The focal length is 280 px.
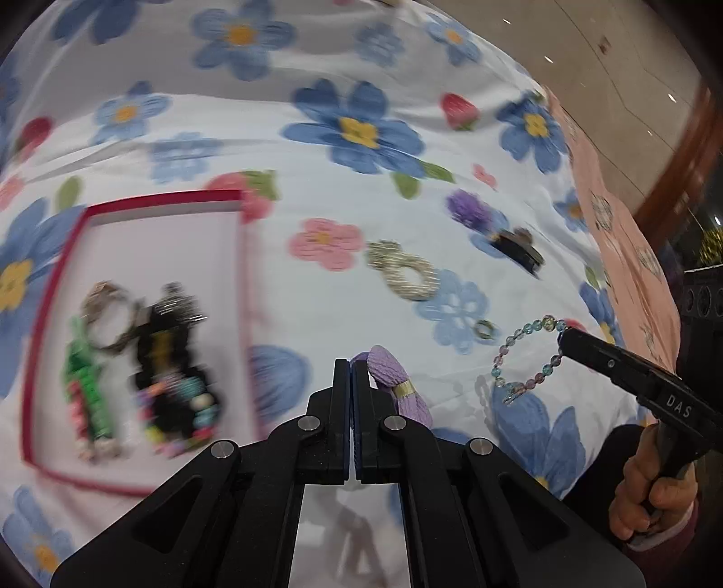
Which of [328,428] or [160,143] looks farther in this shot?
[160,143]

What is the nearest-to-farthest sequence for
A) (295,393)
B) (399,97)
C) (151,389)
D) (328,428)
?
(328,428), (151,389), (295,393), (399,97)

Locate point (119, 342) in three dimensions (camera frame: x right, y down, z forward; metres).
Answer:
(-0.185, 0.036, 0.167)

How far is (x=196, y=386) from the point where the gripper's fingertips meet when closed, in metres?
0.103

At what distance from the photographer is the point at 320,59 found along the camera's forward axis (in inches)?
14.59

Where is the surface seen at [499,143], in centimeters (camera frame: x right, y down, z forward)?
(38.3, -39.3, 55.6)

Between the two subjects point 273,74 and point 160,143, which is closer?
point 160,143

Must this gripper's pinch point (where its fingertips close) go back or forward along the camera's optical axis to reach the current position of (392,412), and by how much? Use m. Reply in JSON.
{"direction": "back", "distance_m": 0.042}

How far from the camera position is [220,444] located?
66 mm

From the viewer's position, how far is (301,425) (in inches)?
2.99

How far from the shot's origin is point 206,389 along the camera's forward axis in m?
0.159

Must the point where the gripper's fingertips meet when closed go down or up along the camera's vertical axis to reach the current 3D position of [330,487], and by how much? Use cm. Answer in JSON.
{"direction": "down", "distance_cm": 8.9}

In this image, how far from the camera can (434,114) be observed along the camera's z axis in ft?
1.679

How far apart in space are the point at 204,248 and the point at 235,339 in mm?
108

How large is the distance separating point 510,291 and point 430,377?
0.198 metres

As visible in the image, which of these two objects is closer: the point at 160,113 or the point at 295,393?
the point at 295,393

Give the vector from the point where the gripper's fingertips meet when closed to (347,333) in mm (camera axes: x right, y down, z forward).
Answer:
(-1, -5, 106)

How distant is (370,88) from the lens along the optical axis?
444 mm

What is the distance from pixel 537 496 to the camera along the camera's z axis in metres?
0.042

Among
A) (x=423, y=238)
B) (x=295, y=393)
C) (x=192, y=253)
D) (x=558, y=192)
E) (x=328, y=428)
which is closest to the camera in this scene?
(x=328, y=428)

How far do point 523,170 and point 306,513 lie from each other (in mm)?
790

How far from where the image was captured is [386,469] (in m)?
0.064

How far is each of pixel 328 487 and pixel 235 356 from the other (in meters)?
0.118

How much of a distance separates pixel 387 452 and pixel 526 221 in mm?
665

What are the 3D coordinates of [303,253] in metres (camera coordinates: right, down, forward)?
(-0.046, -0.044, 0.277)

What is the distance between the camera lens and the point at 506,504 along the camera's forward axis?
4.3 centimetres

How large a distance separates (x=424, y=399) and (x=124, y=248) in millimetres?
328
